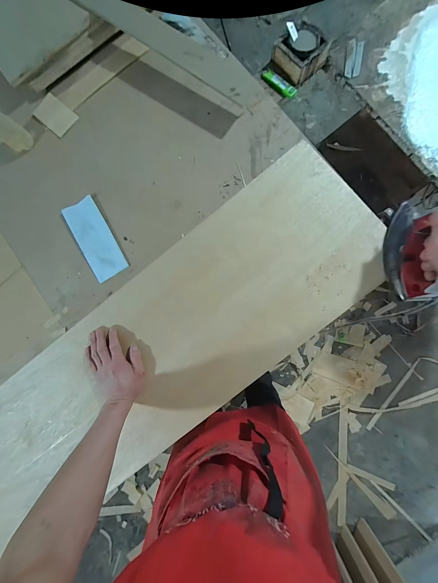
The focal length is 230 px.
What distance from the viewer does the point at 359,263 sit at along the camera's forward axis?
1.677ft

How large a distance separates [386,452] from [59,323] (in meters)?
1.72

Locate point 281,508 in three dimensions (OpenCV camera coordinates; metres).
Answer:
(0.096, 0.335, 0.349)

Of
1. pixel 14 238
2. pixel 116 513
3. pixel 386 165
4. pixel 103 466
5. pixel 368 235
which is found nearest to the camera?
pixel 103 466

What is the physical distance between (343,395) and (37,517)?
1.41 metres

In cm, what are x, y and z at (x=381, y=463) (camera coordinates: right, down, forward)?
(90.4, 95.6, 125.8)

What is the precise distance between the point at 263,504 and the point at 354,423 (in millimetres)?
1250

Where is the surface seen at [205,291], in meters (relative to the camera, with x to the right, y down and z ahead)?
(-0.035, 0.000, 0.589)

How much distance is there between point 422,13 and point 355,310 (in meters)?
1.14

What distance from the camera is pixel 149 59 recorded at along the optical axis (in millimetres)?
637

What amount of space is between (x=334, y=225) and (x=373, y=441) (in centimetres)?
139.7

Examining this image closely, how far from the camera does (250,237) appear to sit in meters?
0.55

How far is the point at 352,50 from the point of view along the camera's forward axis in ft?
2.08

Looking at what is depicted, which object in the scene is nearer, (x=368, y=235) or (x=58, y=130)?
(x=368, y=235)

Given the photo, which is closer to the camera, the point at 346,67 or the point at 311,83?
the point at 346,67

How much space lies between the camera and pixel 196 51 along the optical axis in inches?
20.50

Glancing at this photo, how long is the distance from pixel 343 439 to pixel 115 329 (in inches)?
56.38

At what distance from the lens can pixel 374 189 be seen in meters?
0.78

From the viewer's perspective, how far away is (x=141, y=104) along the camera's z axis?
2.077 feet

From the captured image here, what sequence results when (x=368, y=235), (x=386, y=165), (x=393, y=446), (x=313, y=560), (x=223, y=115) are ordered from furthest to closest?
(x=393, y=446) → (x=386, y=165) → (x=223, y=115) → (x=368, y=235) → (x=313, y=560)

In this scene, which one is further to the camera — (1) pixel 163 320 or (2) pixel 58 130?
(2) pixel 58 130

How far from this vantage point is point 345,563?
115.8 centimetres

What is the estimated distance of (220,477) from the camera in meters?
0.40
